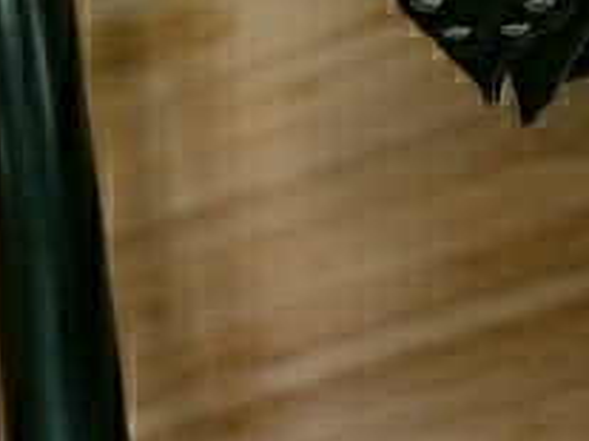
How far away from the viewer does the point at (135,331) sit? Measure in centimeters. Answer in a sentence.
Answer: It's about 24.6 cm away.
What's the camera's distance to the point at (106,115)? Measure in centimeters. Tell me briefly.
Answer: Depth: 27.1 cm.
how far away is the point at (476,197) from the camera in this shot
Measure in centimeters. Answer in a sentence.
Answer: That's 23.5 cm.
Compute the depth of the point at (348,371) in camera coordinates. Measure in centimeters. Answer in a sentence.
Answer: It's roughly 22.8 cm from the lens.
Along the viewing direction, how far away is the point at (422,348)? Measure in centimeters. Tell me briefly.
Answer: 22.5 cm.
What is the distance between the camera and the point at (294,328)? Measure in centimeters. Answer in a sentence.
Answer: It's about 23.5 cm away.
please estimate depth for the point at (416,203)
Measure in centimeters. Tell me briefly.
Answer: Around 23.8 cm.
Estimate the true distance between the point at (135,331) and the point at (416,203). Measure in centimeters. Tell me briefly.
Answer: 8.6 cm
